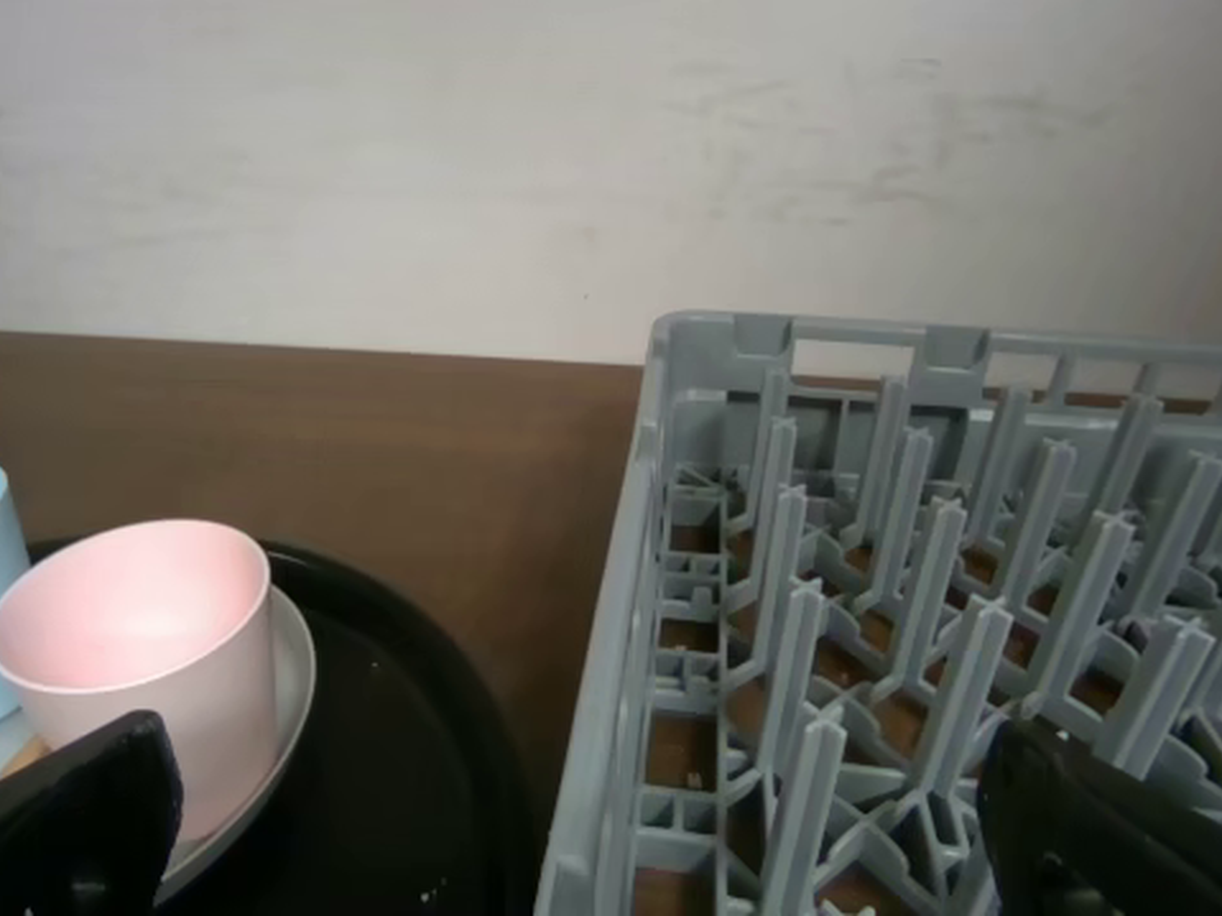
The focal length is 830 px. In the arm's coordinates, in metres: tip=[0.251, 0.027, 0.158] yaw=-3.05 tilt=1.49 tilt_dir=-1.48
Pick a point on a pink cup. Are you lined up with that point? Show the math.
Pink cup: pixel (128, 623)
Going straight down, the gripper lands: below the picture
Error right in the picture ≈ -0.148 m
Error up in the picture ≈ 0.148 m
Picture right, in the arm's axes = (cos(yaw), sin(yaw)) = (cos(-3.05), sin(-3.05)) = (-0.996, -0.091)
Picture up, in the arm's axes = (-sin(yaw), cos(yaw)) = (0.091, -0.996)
Move = error right × picture right + error up × picture up = -0.148 × (-0.996, -0.091) + 0.148 × (0.091, -0.996) = (0.161, -0.134) m
New position = tip + move = (0.251, 0.027) + (0.161, -0.134) = (0.412, -0.107) m
Length of the move = √(0.161² + (-0.134)²) = 0.209 m
Lined up (within 0.02 m)? 0.209 ≥ 0.02, so no
